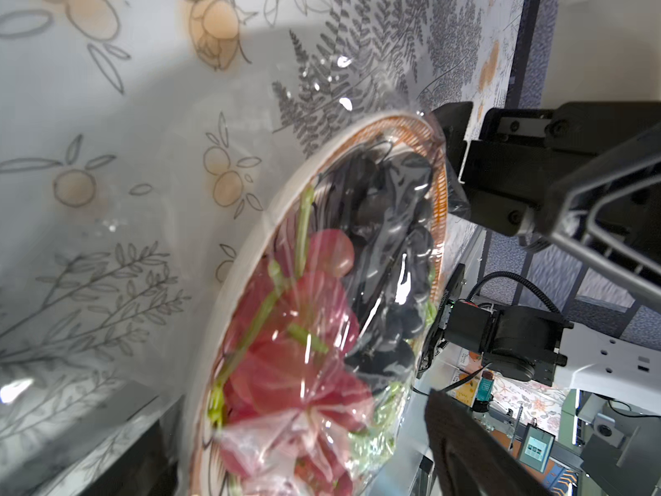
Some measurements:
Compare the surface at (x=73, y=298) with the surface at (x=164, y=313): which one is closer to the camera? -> The surface at (x=73, y=298)
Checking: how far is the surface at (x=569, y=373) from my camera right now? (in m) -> 0.353m
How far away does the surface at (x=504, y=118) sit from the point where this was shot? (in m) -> 0.182m
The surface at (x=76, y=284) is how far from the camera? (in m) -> 0.068m
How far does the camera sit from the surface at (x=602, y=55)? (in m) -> 0.138m
